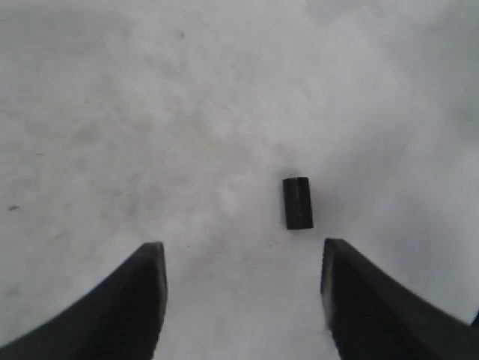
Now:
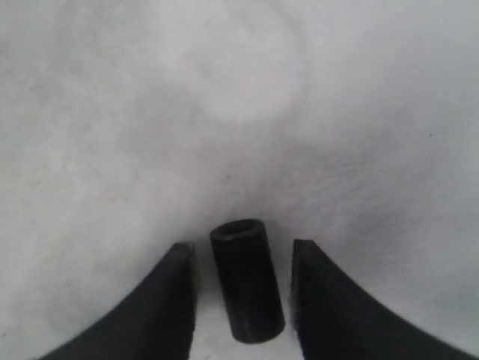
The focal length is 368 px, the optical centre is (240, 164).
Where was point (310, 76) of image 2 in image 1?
[335, 121]
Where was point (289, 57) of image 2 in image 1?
[327, 112]
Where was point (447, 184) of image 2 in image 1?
[395, 183]
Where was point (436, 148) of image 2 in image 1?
[389, 165]
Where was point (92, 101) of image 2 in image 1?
[249, 113]
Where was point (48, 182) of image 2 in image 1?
[227, 141]
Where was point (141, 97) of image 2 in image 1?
[267, 115]
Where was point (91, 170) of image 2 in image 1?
[244, 140]
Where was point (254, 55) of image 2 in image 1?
[312, 109]
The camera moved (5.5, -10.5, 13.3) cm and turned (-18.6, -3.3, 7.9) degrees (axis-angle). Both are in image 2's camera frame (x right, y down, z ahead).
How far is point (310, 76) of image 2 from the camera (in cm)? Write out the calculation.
In image 1: (335, 121)
Lens distortion: small
Corrected for the turn = (335, 121) rotated by (18.6, 3.3, -7.9) degrees = (353, -28)
Shift in y = -28 - 76 = -104 px
Pixels from centre = -28 - 164 = -192 px
Depth = (focal length * move down - pixels from centre * move ahead) / shift = (368 * (-10.5) - (-192) * 13.3) / (-104) = (-3864 - (-2553.6)) / (-104) = -1310.4 / (-104) = 12.6 cm
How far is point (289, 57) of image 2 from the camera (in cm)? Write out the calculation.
In image 1: (327, 112)
Lens distortion: small
Corrected for the turn = (327, 112) rotated by (18.6, 3.3, -7.9) degrees = (343, -38)
Shift in y = -38 - 57 = -95 px
Pixels from centre = -38 - 164 = -202 px
Depth = (focal length * move down - pixels from centre * move ahead) / shift = (368 * (-10.5) - (-202) * 13.3) / (-95) = (-3864 - (-2686.6)) / (-95) = -1177.4 / (-95) = 12.4 cm
